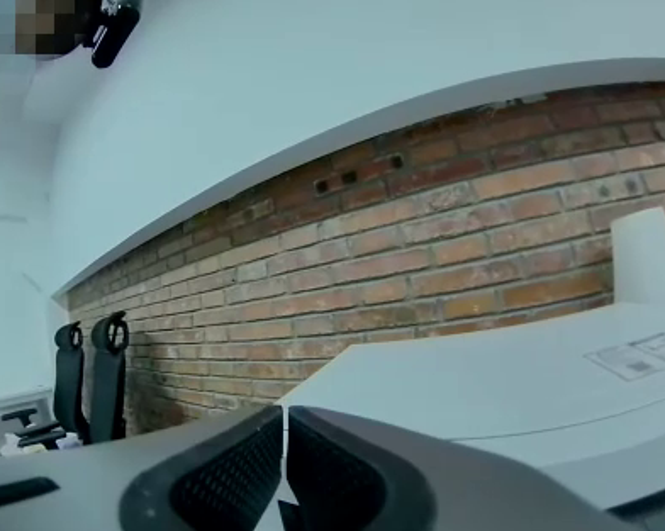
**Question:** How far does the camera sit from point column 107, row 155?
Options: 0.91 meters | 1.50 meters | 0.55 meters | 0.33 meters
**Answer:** 0.91 meters

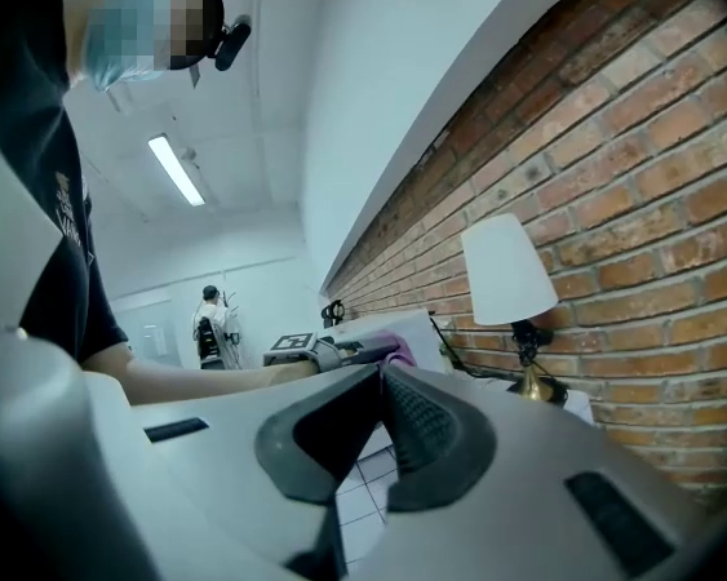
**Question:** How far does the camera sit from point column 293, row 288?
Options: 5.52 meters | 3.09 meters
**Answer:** 3.09 meters

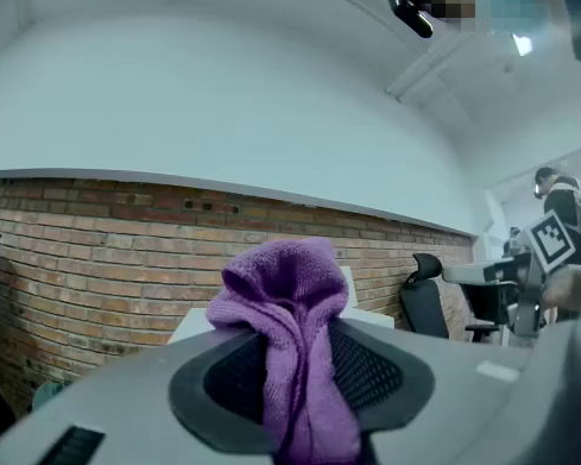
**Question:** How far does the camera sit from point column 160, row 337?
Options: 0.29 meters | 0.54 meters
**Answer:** 0.54 meters

